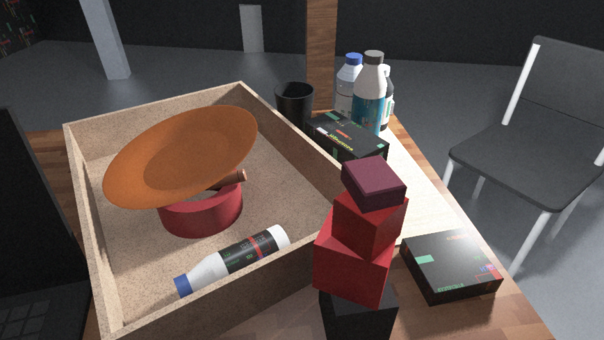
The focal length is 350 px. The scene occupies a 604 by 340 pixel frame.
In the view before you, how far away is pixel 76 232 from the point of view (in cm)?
47.0

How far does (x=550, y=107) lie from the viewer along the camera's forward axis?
1.408m

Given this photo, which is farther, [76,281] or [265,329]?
[76,281]

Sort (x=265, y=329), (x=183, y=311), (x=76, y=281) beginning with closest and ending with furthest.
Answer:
(x=183, y=311) → (x=265, y=329) → (x=76, y=281)

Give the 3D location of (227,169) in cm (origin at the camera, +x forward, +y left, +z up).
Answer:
(42.1, 9.0, 0.1)

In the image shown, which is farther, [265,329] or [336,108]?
[336,108]

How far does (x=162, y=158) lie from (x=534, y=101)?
5.033ft

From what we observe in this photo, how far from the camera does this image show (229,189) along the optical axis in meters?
0.456

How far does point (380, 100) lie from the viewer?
56.4 cm

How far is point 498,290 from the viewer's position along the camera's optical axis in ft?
1.305

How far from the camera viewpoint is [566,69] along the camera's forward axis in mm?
1315

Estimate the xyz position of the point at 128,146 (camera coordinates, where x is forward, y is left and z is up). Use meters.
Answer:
(0.518, 0.256, 0.035)

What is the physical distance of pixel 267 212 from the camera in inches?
19.28

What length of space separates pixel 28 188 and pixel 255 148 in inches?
13.30

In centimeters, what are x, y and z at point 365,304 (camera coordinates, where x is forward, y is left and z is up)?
(29.4, -5.4, -11.4)

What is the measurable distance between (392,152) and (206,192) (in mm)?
320

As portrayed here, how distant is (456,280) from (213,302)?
25.6cm

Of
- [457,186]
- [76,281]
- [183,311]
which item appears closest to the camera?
[183,311]

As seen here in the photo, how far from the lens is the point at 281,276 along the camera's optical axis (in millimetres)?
361

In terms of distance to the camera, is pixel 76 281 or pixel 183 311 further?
pixel 76 281

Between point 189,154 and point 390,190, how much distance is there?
337 millimetres

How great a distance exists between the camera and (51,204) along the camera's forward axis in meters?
0.344

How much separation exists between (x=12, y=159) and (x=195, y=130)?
0.246 m
